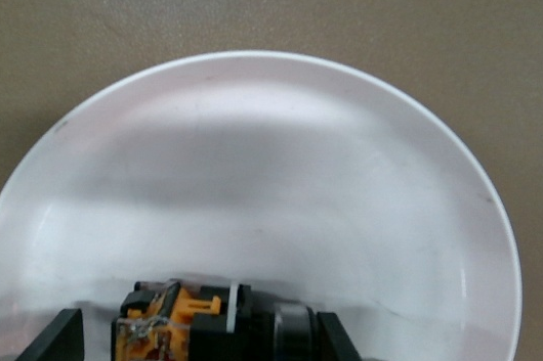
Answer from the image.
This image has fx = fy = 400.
the white plate at (247, 135) side relative to gripper (left/right) ... right
finger-to-orange switch at (207, 354) gap (centimetres) ... 4.1
camera range to the white plate at (247, 135) (centimetres) ... 13.6
